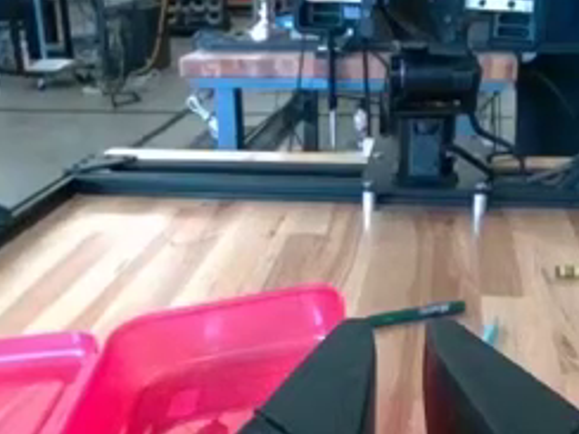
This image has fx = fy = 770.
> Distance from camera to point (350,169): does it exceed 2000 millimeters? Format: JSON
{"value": false}
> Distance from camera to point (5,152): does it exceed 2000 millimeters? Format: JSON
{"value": true}
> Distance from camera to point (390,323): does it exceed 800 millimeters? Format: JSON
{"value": false}
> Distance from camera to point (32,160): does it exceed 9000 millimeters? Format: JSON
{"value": false}
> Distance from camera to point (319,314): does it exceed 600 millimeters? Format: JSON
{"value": false}
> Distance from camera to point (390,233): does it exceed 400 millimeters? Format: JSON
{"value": true}
